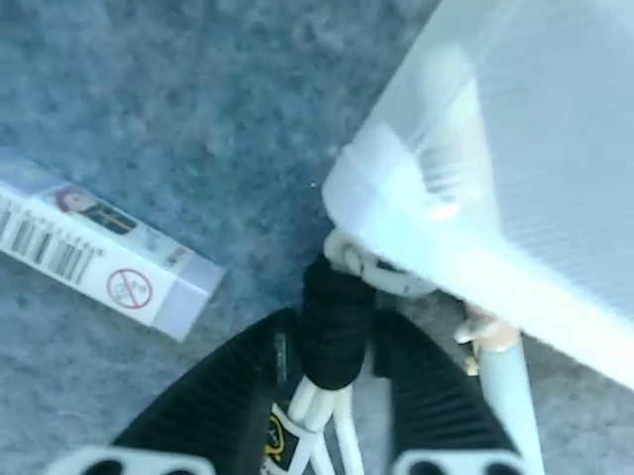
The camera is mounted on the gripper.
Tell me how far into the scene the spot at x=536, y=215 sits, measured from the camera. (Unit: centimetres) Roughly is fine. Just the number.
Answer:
11
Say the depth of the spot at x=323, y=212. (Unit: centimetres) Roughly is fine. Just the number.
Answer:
11
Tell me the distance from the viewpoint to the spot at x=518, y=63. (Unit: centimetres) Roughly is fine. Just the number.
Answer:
9
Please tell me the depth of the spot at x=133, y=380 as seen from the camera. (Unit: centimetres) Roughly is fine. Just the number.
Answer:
13
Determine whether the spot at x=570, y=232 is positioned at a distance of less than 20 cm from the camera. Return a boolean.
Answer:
true
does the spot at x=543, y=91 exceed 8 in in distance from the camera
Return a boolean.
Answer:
false
